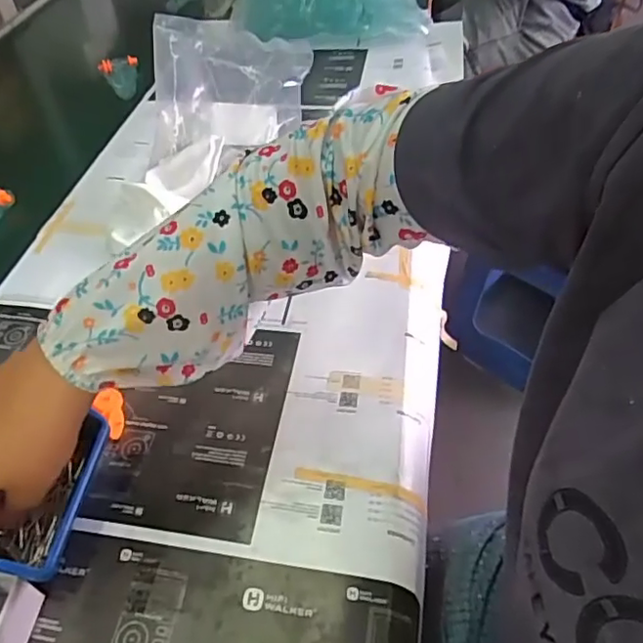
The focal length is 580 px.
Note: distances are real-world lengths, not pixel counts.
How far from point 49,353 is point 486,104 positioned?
25.9 cm

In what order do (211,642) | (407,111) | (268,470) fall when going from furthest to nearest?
1. (268,470)
2. (211,642)
3. (407,111)

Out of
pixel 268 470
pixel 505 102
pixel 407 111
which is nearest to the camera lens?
pixel 505 102

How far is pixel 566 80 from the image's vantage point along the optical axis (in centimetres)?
23.8

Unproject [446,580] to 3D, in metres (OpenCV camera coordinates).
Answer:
(0.106, 0.222, 0.517)

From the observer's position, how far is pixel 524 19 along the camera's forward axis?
45.73 inches

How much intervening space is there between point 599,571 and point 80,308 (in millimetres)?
274

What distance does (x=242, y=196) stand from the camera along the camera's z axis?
1.118 feet

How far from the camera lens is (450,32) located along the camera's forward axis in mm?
858

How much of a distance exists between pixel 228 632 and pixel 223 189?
10.29 inches

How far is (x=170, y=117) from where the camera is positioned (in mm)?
697

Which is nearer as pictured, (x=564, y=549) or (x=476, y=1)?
(x=564, y=549)

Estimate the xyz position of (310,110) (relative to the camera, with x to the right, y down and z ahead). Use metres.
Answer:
(-0.016, -0.278, 0.756)

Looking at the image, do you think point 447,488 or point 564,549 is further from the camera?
point 447,488

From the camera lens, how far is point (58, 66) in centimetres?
122.1

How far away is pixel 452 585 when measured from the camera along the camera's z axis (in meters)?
0.511

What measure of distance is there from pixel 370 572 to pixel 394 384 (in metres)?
0.141

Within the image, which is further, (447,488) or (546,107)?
(447,488)

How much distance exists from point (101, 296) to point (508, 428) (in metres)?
1.105

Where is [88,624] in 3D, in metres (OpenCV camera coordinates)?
(-0.140, 0.181, 0.355)

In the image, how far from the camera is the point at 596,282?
9.49 inches

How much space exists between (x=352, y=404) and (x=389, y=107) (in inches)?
8.84

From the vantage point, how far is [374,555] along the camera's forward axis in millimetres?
376
